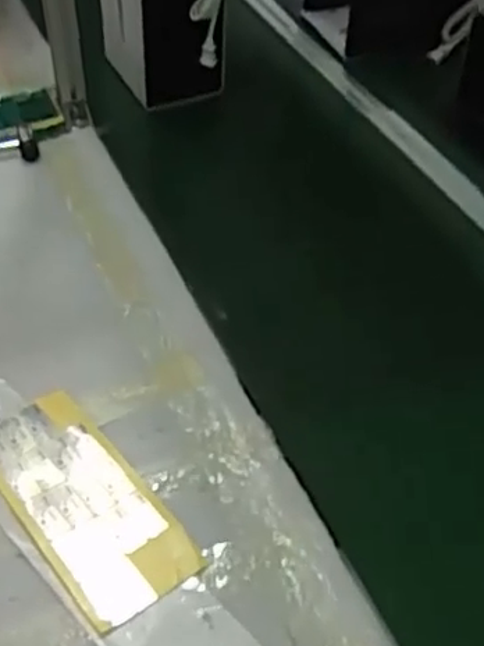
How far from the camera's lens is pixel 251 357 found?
1206 mm

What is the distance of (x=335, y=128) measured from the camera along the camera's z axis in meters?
1.308

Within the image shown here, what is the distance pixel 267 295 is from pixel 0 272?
0.394 meters

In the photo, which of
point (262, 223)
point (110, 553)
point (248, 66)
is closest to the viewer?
point (110, 553)

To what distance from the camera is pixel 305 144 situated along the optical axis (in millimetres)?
1297

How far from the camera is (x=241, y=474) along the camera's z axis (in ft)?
2.705

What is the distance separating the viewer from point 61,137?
1296 mm

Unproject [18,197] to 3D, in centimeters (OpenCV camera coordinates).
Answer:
(-32.8, -18.5, 119.9)

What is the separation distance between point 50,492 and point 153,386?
16.8cm

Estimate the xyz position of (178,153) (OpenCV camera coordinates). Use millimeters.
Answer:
(-105, -274, 1367)

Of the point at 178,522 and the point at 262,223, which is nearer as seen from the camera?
the point at 178,522

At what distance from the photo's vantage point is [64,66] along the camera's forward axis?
133.4 cm

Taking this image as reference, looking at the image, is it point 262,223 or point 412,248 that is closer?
point 412,248

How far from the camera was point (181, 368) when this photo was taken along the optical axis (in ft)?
3.018

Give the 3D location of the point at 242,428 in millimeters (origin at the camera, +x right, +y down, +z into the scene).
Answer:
(0, 110, 860)

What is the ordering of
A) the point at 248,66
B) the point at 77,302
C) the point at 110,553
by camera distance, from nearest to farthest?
1. the point at 110,553
2. the point at 77,302
3. the point at 248,66

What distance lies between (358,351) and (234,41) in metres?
0.701

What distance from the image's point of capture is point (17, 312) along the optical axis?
40.65 inches

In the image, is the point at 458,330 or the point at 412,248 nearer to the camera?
the point at 458,330

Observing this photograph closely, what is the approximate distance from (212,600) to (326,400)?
44.6cm

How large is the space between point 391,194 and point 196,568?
2.233ft

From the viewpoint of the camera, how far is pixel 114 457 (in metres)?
0.851

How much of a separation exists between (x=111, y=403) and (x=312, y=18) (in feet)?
3.336
